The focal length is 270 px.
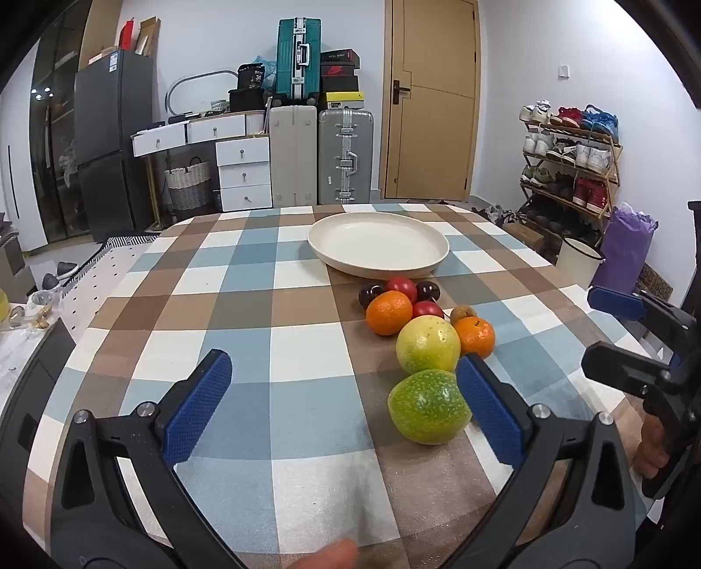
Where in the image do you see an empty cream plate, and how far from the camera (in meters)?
[378, 250], 0.380 meters

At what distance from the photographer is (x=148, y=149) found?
124.0 centimetres

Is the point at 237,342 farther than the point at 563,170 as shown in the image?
No

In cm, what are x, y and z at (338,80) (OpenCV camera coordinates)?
(-3.1, -125.4, 141.1)

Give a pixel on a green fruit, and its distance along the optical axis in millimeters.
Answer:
(428, 406), 130 millimeters

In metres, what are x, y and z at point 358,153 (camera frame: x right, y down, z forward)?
(0.095, -0.747, 1.551)

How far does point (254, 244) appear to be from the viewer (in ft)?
1.302

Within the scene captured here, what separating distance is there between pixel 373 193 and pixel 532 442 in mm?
2277

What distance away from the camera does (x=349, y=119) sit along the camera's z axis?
142.9 cm

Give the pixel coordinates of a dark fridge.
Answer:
(112, 140)

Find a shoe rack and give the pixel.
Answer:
(570,162)

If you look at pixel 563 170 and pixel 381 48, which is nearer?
pixel 563 170

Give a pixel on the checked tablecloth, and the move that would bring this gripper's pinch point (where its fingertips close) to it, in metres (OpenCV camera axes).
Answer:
(307, 333), offset (-0.032, 0.018, 0.108)

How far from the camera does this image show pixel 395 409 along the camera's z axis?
13.9 centimetres

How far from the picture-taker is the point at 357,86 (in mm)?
1447

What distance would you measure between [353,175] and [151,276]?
1492mm

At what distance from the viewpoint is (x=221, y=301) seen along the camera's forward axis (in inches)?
10.72

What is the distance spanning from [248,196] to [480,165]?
2.032m

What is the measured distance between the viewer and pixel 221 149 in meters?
1.403

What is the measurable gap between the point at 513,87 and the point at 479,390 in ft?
7.843

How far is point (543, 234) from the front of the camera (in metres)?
1.295

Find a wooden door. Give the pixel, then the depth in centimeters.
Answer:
(432, 101), 183.0 centimeters

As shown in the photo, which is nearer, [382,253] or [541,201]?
[382,253]
